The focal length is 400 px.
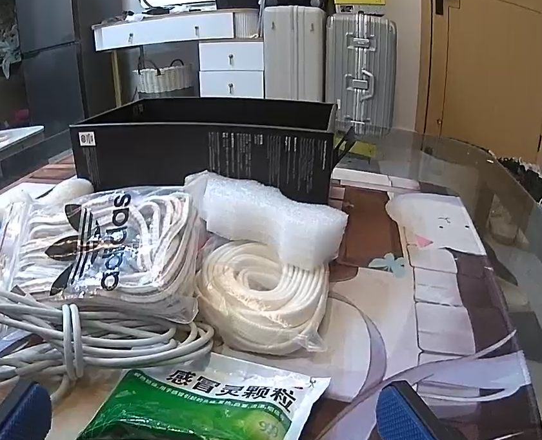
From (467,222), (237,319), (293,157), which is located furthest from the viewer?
(467,222)

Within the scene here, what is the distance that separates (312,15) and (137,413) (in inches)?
86.98

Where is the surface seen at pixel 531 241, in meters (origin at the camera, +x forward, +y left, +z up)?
(0.329, -0.258, -0.011)

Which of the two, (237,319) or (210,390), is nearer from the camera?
(210,390)

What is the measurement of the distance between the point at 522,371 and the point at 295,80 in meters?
2.20

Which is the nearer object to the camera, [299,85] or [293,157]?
[293,157]

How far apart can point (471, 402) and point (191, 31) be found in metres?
2.46

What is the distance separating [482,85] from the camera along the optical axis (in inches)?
89.90

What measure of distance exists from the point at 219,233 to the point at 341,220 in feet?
0.23

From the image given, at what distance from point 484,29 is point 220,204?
2.65 metres

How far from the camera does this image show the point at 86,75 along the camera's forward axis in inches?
96.21

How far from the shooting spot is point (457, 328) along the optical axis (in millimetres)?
209

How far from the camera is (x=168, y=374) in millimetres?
150

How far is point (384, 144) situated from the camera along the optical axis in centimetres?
59.7

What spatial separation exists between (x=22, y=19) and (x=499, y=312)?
10.719 feet

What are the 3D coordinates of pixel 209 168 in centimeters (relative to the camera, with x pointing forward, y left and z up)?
(26.7, 4.1, 3.5)

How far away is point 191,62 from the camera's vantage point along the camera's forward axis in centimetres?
248.3

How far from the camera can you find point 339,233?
8.93 inches

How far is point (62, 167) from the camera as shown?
0.45 m

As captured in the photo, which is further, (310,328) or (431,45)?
(431,45)

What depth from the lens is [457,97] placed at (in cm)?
239.4

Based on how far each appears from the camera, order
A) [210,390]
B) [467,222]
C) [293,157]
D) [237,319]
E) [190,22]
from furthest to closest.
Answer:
[190,22] → [467,222] → [293,157] → [237,319] → [210,390]

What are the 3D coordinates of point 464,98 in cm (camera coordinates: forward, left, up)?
(238.2, -132.3, 84.9)
